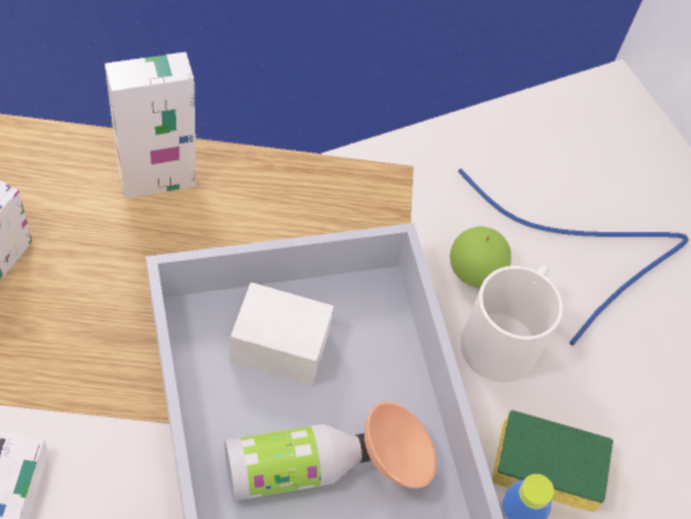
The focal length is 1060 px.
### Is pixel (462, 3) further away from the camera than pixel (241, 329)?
yes

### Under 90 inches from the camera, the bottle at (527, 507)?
yes

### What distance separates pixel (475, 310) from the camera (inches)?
44.7 inches

